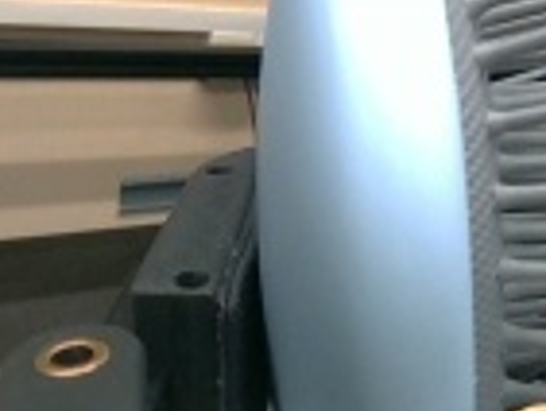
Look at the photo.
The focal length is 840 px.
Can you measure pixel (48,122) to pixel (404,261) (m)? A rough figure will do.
It comes to 1.32 meters.

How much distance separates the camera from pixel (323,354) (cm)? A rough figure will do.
Somewhere near 7 centimeters.

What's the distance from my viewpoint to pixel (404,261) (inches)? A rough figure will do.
I'd estimate 3 inches.

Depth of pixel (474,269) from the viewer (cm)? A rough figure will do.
Depth: 7 centimeters.

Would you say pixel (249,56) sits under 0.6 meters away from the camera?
no

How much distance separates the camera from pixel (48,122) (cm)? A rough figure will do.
It's roughly 134 centimeters from the lens.

